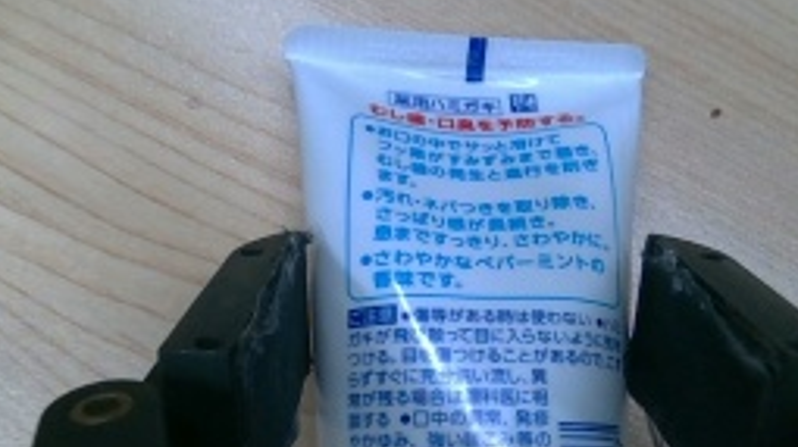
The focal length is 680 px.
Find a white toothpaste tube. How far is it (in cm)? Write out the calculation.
Location: (467, 201)
Endpoints: (314, 331), (624, 331)
Apparent span = 624 − 314 = 310 px
True span ≈ 4.3 cm
Distance from the camera = focal length × true span ÷ apparent span = 680 × 4.3 ÷ 310 = 9.4 cm
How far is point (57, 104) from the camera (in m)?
0.119
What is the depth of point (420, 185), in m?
0.103
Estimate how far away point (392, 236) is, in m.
0.098
